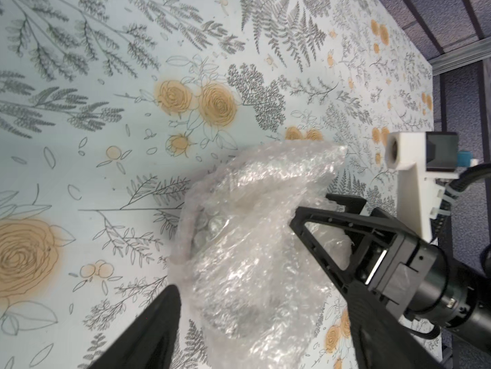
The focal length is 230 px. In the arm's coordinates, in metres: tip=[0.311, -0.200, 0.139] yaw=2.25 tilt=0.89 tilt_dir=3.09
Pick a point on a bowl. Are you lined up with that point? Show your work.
Bowl: pixel (205, 229)
Spot straight below the gripper: (205, 266)
Offset right in the picture ≈ 0.000 m
Offset up in the picture ≈ 0.019 m
Picture right, in the arm's axes = (cos(yaw), sin(yaw)) = (cos(2.25), sin(2.25)) = (-0.628, 0.778)
Picture up, in the arm's axes = (-sin(yaw), cos(yaw)) = (-0.778, -0.628)
Move = offset right × picture right + offset up × picture up = 0.000 × (-0.628, 0.778) + 0.019 × (-0.778, -0.628) = (-0.015, -0.012) m
Goal = tip + move = (0.311, -0.200) + (-0.015, -0.012) = (0.296, -0.212) m
Length of the move = √((-0.015)² + (-0.012)²) = 0.019 m
Lined up (within 0.02 m)? 0.019 < 0.02, so yes
